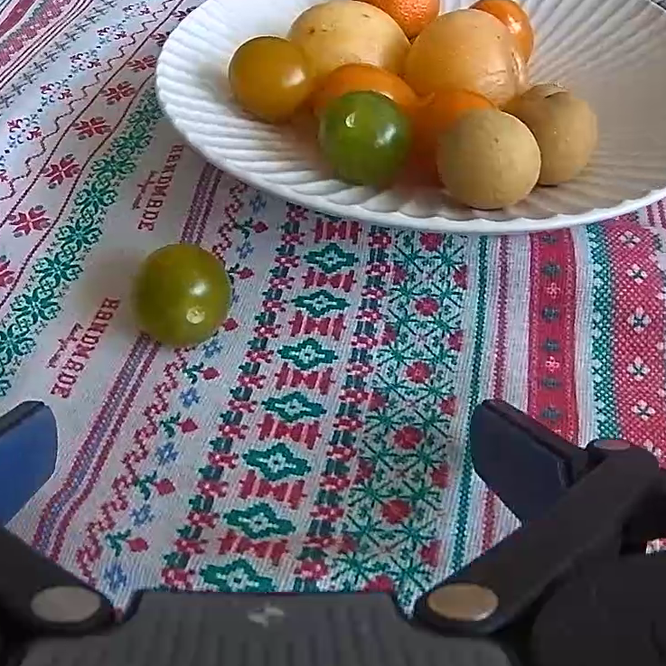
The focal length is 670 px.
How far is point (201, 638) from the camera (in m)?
0.05
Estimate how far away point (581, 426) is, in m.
0.15
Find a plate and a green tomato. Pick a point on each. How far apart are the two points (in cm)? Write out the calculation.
Plate: pixel (647, 76), depth ≈ 22.3 cm
Green tomato: pixel (180, 287), depth ≈ 18.3 cm
Offset in the image plane ≈ 18.8 cm
Depth offset = 22.3 - 18.3 = 4.0 cm
Total distance = sqrt(offset in the image plane^2 + depth offset^2) = sqrt(18.8^2 + 4.0^2) = 19.2 cm
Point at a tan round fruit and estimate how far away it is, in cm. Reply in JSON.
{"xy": [486, 157], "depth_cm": 16.1}
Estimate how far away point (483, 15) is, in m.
0.22
